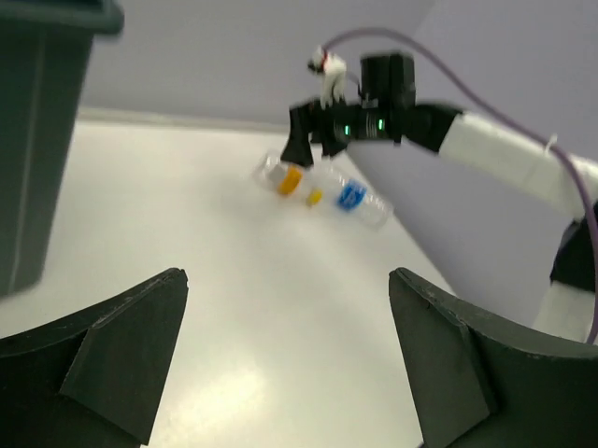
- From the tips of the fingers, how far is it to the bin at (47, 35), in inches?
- Roughly 7.4 in.
